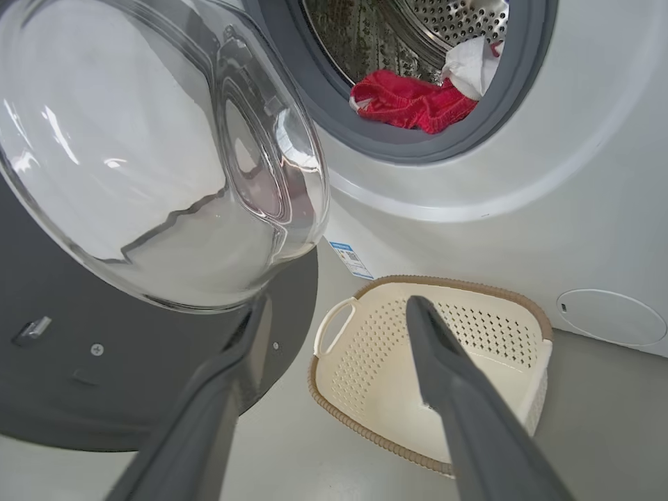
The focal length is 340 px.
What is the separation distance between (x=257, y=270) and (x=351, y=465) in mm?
397

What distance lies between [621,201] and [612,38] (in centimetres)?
12.8

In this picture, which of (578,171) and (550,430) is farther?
(550,430)

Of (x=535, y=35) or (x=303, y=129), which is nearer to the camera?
(x=535, y=35)

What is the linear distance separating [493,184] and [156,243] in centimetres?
33.7

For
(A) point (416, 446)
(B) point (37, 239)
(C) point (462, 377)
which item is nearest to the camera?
(C) point (462, 377)

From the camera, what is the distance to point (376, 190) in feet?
1.696

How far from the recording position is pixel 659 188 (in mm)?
264

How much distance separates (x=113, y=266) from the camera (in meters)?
0.216

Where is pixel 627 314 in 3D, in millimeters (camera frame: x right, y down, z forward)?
(326, 71, 373)

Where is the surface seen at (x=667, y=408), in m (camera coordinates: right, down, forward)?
(0.382, 0.179, 0.369)

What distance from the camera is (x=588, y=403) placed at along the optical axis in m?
0.413

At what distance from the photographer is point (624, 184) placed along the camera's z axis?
28.0 cm

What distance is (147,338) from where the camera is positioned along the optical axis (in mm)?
230

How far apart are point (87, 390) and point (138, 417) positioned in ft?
0.121

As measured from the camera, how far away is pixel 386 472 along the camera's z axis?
470mm

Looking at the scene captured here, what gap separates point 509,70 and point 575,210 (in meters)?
0.141

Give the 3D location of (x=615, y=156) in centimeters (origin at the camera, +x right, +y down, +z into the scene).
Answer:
(21.6, -7.3, 26.8)

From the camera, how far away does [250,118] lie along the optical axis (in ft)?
0.964

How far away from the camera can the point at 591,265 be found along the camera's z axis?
357 mm

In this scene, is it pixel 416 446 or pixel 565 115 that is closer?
pixel 565 115

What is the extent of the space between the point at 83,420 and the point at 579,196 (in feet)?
1.363

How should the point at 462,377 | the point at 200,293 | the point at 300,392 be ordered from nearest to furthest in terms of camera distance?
the point at 462,377, the point at 200,293, the point at 300,392
